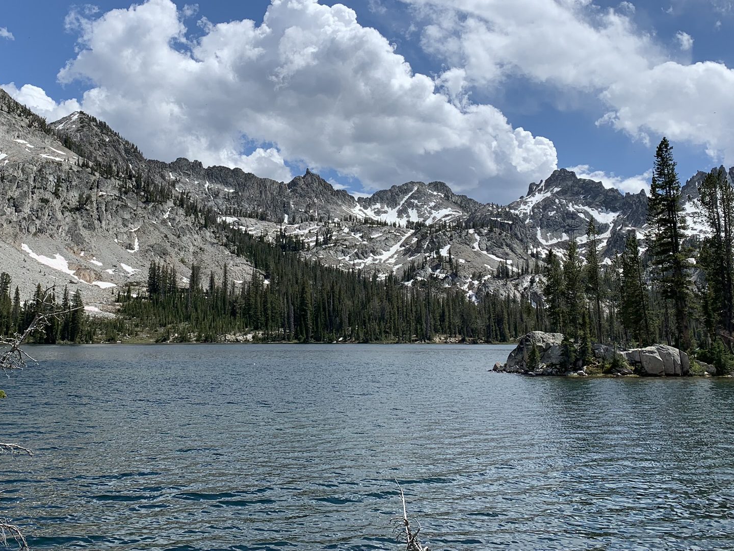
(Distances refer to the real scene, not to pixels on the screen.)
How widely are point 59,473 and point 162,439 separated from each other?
21.1ft

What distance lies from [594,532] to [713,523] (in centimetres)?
367

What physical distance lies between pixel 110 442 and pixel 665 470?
937 inches

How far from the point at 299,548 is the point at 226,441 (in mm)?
12708

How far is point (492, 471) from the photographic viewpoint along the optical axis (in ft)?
68.6

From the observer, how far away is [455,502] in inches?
685

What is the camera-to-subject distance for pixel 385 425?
29831mm

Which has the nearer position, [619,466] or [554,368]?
[619,466]

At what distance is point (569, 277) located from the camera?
76.5 metres

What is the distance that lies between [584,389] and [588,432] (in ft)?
70.1

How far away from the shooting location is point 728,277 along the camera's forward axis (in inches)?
2507

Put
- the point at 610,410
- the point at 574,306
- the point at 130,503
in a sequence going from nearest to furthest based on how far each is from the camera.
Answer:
1. the point at 130,503
2. the point at 610,410
3. the point at 574,306

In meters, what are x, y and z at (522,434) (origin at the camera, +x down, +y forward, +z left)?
(8.20, 28.24, -7.82)

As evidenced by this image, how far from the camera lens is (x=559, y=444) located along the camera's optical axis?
2624cm

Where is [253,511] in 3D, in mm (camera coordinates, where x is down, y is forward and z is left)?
(7294, 15986, 3545)

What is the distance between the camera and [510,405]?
38867 mm

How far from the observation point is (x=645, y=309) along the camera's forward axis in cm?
7279

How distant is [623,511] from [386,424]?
1482cm

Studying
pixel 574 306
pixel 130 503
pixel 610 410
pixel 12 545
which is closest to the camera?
pixel 12 545

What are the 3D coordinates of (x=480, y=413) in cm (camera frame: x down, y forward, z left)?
(881, 3471, -705)

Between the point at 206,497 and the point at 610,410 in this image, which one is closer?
the point at 206,497

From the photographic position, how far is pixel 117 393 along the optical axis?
136 feet

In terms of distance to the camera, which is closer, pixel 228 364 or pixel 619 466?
pixel 619 466
